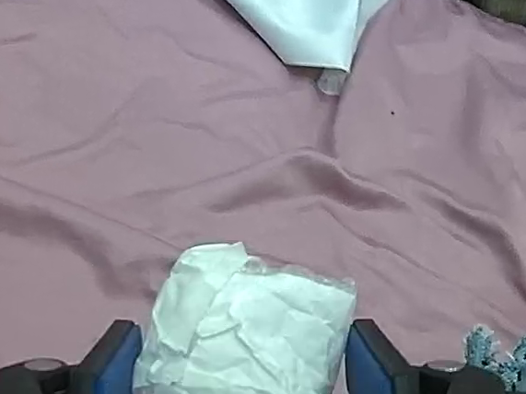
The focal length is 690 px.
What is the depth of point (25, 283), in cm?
30.6
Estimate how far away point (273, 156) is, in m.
0.404
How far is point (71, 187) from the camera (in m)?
0.349
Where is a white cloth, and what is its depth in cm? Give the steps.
Pixel: (245, 340)
Edge pixels: (151, 320), (334, 375)
Size in pixels = sqrt((334 - 151)^2 + (375 - 320)^2) = 191 px
Real size: about 3.9 cm
Depth = focal length * real size / size in pixels = 690 * 3.9 / 191 = 14.1 cm
